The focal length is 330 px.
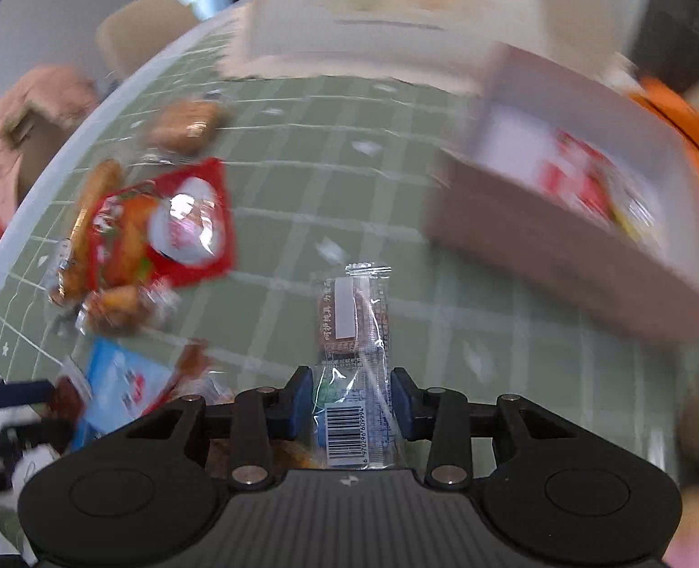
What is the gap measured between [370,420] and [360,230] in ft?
0.397

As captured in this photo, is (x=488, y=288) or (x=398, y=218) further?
(x=398, y=218)

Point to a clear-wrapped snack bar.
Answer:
(354,348)

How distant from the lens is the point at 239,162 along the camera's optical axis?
0.258 meters

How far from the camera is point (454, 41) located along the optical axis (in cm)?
27.3

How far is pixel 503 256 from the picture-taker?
0.180 metres

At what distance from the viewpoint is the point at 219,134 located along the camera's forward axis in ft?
0.925

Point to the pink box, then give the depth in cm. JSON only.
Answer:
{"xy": [550, 243], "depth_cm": 15.1}

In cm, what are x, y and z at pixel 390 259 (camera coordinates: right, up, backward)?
(2.5, 1.5, -20.2)

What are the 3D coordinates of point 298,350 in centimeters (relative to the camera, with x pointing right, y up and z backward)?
(-2.8, -3.6, -18.1)

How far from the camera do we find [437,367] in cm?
17.1

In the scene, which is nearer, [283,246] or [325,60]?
[283,246]

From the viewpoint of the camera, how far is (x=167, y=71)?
0.399 metres

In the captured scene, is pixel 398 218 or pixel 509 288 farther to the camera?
pixel 398 218

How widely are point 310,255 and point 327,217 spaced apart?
0.030m

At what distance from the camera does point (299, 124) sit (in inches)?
10.76

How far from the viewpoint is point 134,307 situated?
0.622ft

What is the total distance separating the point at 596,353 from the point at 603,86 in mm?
227

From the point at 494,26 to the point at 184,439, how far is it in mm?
399
